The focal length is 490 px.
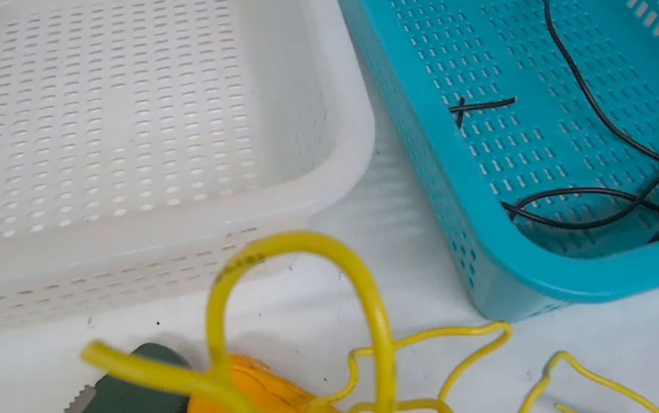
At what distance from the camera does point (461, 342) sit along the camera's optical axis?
0.245 metres

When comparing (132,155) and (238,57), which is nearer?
(132,155)

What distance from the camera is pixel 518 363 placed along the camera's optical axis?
0.238 meters

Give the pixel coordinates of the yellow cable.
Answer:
(385, 365)

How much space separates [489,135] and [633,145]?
8.5cm

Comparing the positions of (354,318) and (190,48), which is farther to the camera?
(190,48)

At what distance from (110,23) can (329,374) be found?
308 millimetres

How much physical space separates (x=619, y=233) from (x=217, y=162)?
0.789ft

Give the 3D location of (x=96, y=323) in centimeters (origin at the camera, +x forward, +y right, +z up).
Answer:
(25.6, -12.4, -5.9)

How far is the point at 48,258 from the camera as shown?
0.158 metres

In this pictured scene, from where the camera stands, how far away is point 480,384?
0.763 ft

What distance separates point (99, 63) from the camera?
14.46 inches

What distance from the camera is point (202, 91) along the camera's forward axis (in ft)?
1.145

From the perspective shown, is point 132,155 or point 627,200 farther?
point 132,155

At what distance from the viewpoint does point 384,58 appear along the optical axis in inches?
8.46

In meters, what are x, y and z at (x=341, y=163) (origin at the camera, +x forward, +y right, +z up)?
(0.175, 0.004, 0.013)

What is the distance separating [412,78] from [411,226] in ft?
0.348

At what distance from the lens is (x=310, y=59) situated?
22.3 cm
